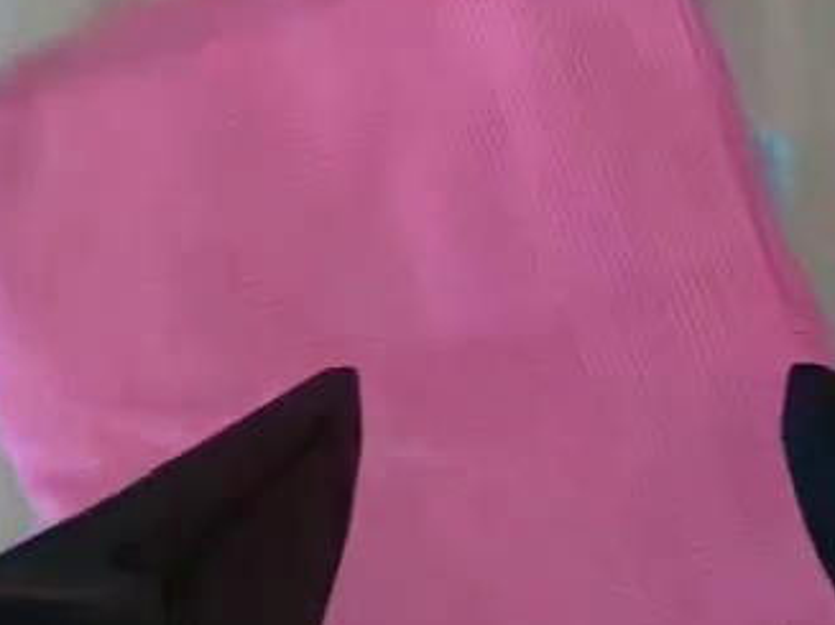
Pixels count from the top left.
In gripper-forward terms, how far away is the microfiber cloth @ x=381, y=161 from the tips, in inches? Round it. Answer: 3
